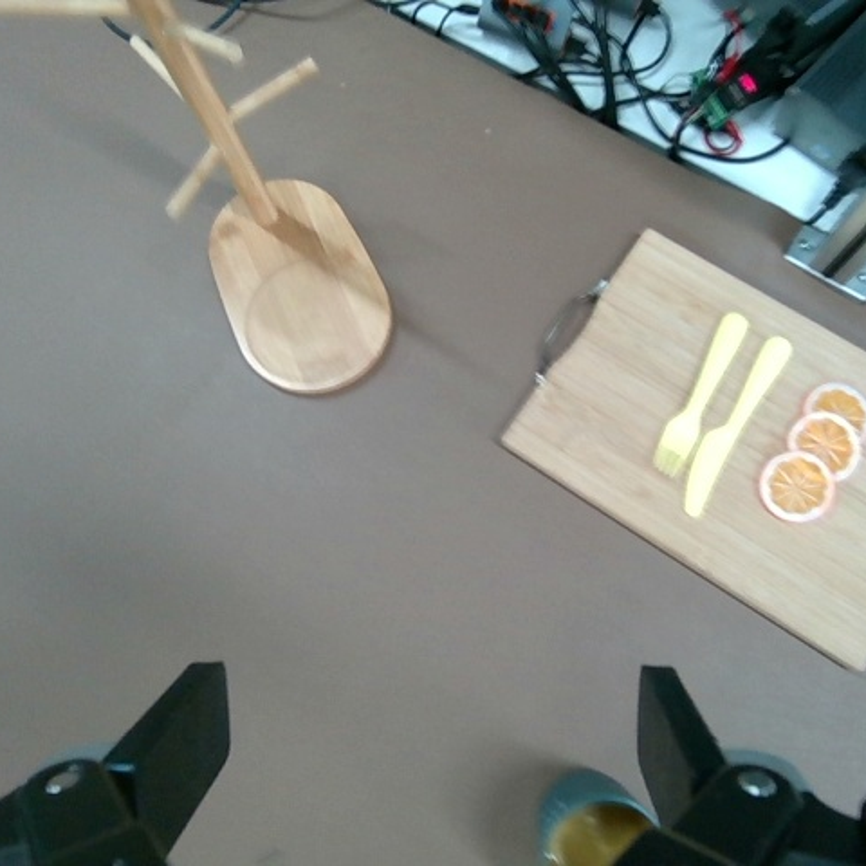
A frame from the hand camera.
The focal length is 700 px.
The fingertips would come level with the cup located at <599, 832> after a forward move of 10.4 inches.
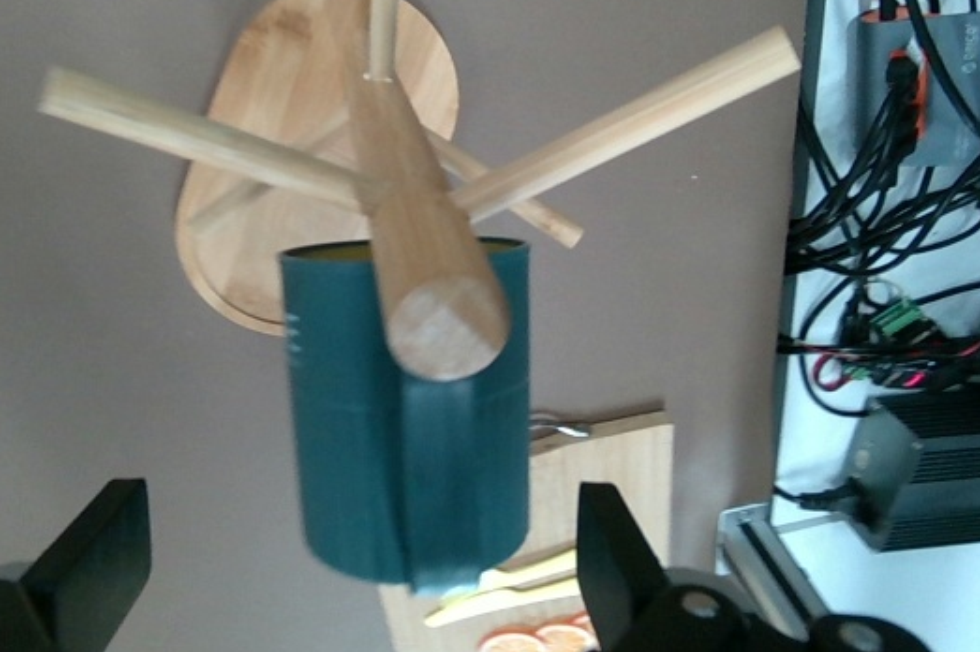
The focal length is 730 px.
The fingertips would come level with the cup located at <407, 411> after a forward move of 0.4 inches.
